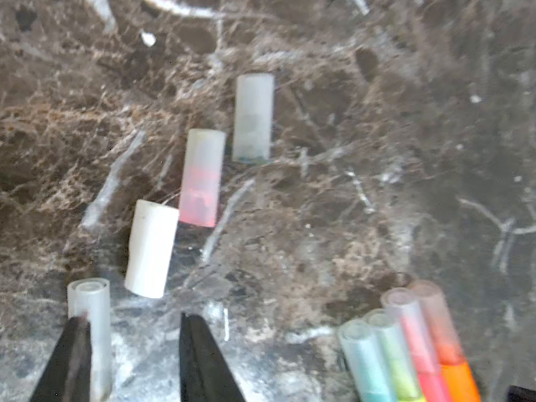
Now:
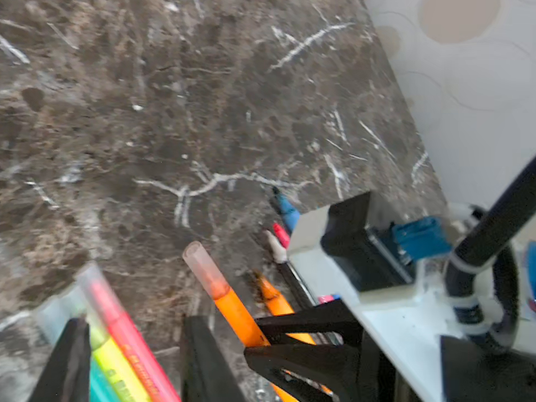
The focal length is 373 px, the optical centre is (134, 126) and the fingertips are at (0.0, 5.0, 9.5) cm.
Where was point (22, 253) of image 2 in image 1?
[332, 258]
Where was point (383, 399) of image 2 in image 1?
out of view
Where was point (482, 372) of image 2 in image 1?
out of view
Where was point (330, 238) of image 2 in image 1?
out of view
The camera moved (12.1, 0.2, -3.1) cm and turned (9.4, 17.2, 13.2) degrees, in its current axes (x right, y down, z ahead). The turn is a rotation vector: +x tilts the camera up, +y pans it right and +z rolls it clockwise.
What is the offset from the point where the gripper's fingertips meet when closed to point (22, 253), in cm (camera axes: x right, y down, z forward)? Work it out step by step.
Match in image 1: (332, 258)
Lens distortion: small
Corrected for the turn = (332, 258) rotated by (-9.4, -17.2, -13.2) degrees = (242, 276)
Disparity in x = 242 - 22 = 220 px
Pixels from centre = 242 - 134 = 108 px
Depth = (focal length * move right - pixels from centre * move ahead) / disparity = (373 * 12.1 - 108 * (-3.1)) / 220 = (4513.3 - (-334.8)) / 220 = 4848.1 / 220 = 22.0 cm
Right of the camera ~ -6.6 cm
Down from the camera ~ 7.0 cm
From the fingertips = (right, down, depth) - fingertips = (-6.6, 7.0, 22.0) - (0.0, 5.0, 9.5) = (-6.6, 2.0, 12.5) cm
Between the fingers? no
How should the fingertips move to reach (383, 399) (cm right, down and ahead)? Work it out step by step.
Match in image 1: out of view, so can't triangulate
Depth by eye ~ 19.0 cm
Right of the camera ~ 12.7 cm
Down from the camera ~ 13.1 cm
From the fingertips = (right, down, depth) - fingertips = (12.7, 13.1, 19.0) - (0.0, 5.0, 9.5) = (12.7, 8.1, 9.5) cm
Between the fingers? no
